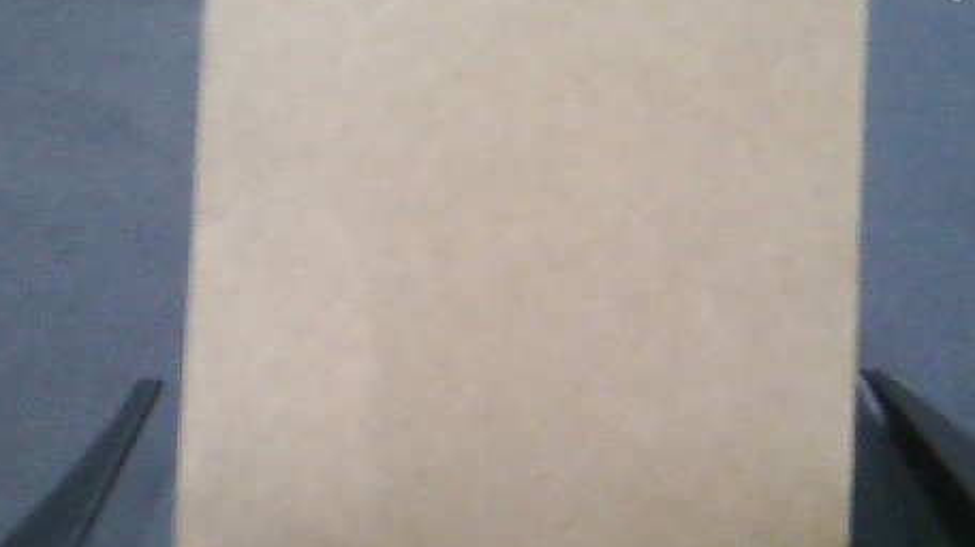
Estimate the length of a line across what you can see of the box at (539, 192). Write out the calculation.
Physical size ≈ 5.4 cm
Edge pixels: (194, 181), (857, 203)
Apparent size = √((857 - 194)² + (203 - 181)²) = 663 px
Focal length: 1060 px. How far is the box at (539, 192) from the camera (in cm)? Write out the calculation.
Depth = focal length · physical size / apparent size = 1060 · 5.4 / 663 = 8.6 cm
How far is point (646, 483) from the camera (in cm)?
8.5
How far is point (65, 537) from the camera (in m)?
0.085
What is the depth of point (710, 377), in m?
0.085
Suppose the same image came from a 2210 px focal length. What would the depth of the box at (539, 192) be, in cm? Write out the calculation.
Depth = focal length · physical size / apparent size = 2210 · 5.4 / 663 = 18.0 cm
